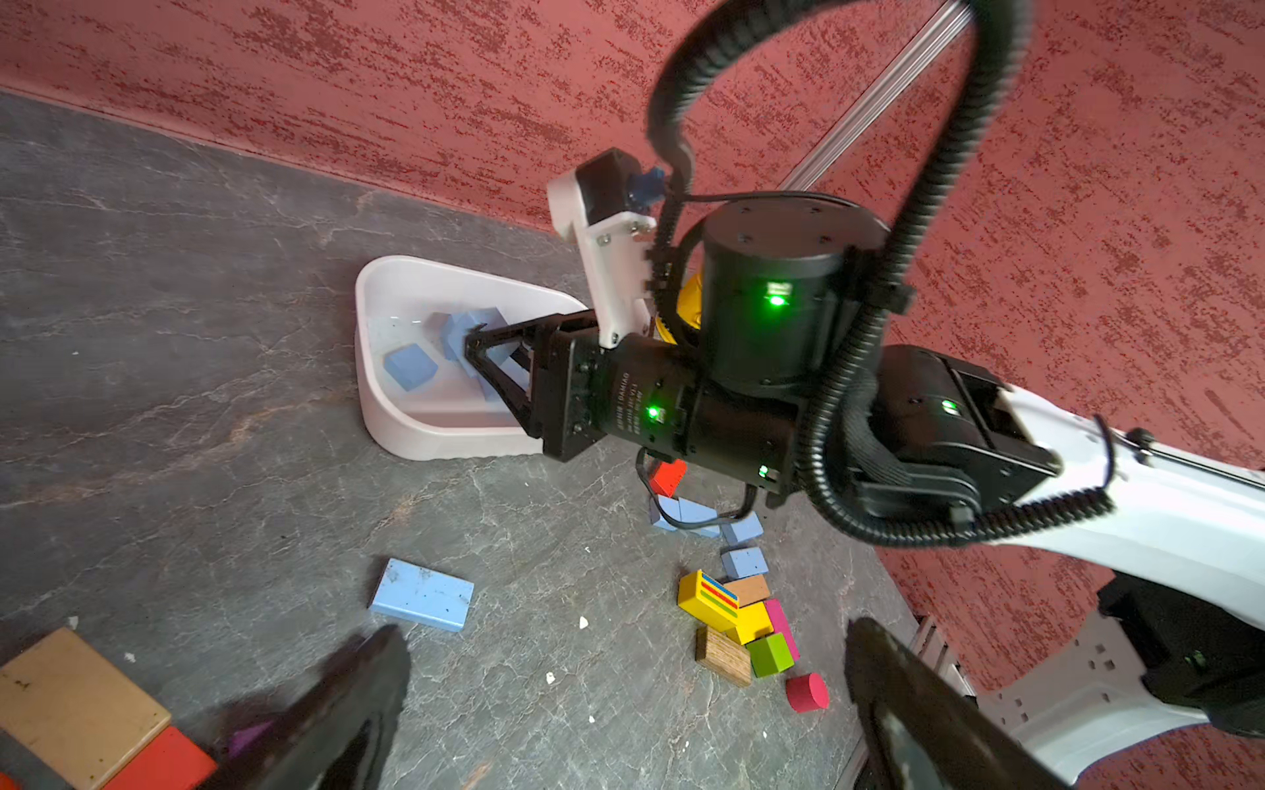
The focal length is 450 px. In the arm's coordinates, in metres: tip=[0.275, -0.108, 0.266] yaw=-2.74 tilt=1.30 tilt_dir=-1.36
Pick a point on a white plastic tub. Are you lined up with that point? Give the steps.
White plastic tub: pixel (432, 286)
Going straight down, the gripper lands at: (358, 772)
Offset right in the image ≈ -0.074 m (as if seen from straight overhead; perspective puts the point's pixel right of the landing spot)
Offset up in the image ≈ 0.315 m
Image right, in the arm's axes = (cos(yaw), sin(yaw)) = (cos(-2.74), sin(-2.74)) = (-0.920, -0.391)
Image up, in the arm's axes = (-sin(yaw), cos(yaw)) = (0.391, -0.920)
Move = offset right * image right + offset up * image up = -0.074 * (-0.920, -0.391) + 0.315 * (0.391, -0.920) = (0.191, -0.261) m
Goal = tip + move = (0.275, -0.108) + (0.191, -0.261) = (0.466, -0.369) m
Distance to move = sqrt(0.191^2 + (-0.261)^2) = 0.323 m
Lined up (within 0.02 m)? 0.323 >= 0.02, so no
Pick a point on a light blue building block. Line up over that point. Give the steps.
Light blue building block: pixel (423, 596)
Going straight down, the gripper lands at: (358, 772)
Offset right in the image ≈ 0.004 m
Offset up in the image ≈ 0.086 m
Image right, in the arm's axes = (cos(yaw), sin(yaw)) = (cos(-2.74), sin(-2.74)) = (-0.920, -0.391)
Image up, in the arm's axes = (-sin(yaw), cos(yaw)) = (0.391, -0.920)
Move = offset right * image right + offset up * image up = 0.004 * (-0.920, -0.391) + 0.086 * (0.391, -0.920) = (0.030, -0.081) m
Goal = tip + move = (0.275, -0.108) + (0.030, -0.081) = (0.305, -0.189) m
Distance to move = sqrt(0.030^2 + (-0.081)^2) = 0.086 m
Lined up to begin with (within 0.02 m)? 0.086 >= 0.02, so no
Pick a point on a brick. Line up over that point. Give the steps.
Brick: pixel (718, 654)
Going straight down, the gripper lands at: (358, 772)
Offset right in the image ≈ 0.280 m
Offset up in the image ≈ 0.098 m
Image right, in the arm's axes = (cos(yaw), sin(yaw)) = (cos(-2.74), sin(-2.74)) = (-0.920, -0.391)
Image up, in the arm's axes = (-sin(yaw), cos(yaw)) = (0.391, -0.920)
Move = offset right * image right + offset up * image up = 0.280 * (-0.920, -0.391) + 0.098 * (0.391, -0.920) = (-0.219, -0.200) m
Goal = tip + move = (0.275, -0.108) + (-0.219, -0.200) = (0.056, -0.308) m
Distance to move = sqrt((-0.219)^2 + (-0.200)^2) = 0.297 m
Lined up to begin with (within 0.02 m)? 0.297 >= 0.02, so no
